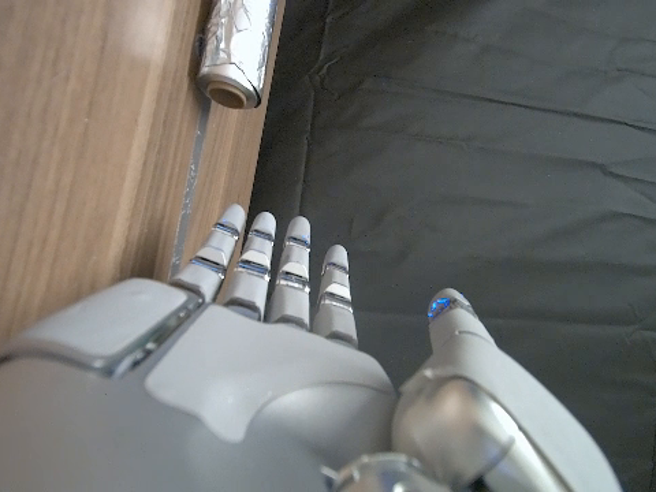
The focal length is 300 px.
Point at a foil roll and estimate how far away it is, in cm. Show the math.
Pixel: (231, 74)
Endpoints: (205, 45), (268, 56)
Apparent span = √((268 − 205)² + (56 − 45)²) = 64 px
True span ≈ 4.5 cm
Depth = focal length × true span ÷ apparent span = 300 × 4.5 ÷ 64 = 21.1 cm
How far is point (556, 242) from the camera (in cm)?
56.1
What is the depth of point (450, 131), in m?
0.548
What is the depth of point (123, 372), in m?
0.055
